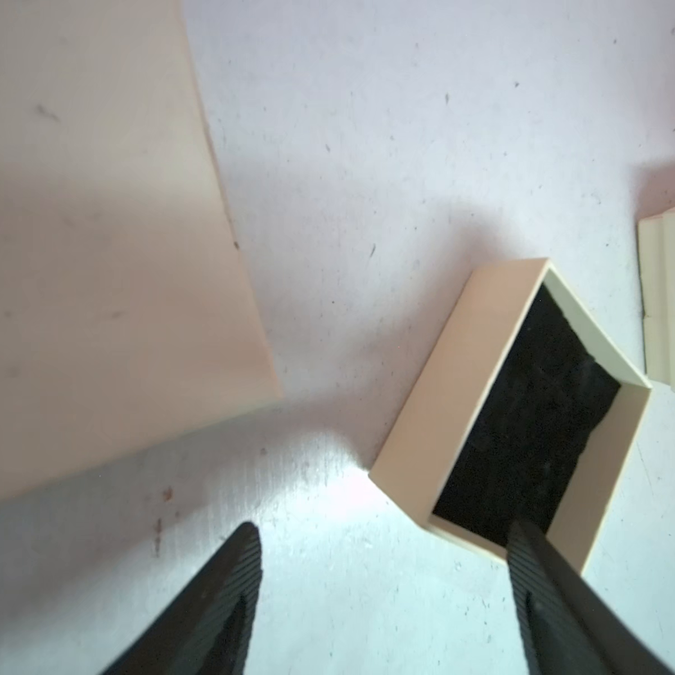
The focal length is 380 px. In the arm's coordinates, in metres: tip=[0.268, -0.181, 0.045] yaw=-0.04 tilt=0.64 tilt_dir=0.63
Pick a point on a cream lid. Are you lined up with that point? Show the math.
Cream lid: at (16, 234)
Spot straight below the gripper: (330, 487)
Error right in the picture ≈ -0.068 m
Error up in the picture ≈ 0.069 m
Picture right, in the arm's axes = (cos(yaw), sin(yaw)) = (cos(-0.04), sin(-0.04)) = (0.999, -0.040)
Picture up, in the arm's axes = (-sin(yaw), cos(yaw)) = (0.040, 0.999)
Move = error right * picture right + error up * picture up = -0.068 * (0.999, -0.040) + 0.069 * (0.040, 0.999) = (-0.065, 0.072) m
Target = tip + move = (0.268, -0.181) + (-0.065, 0.072) = (0.203, -0.109) m
Distance to move = sqrt((-0.065)^2 + 0.072^2) = 0.097 m
Lined up (within 0.02 m)? 0.097 >= 0.02, so no
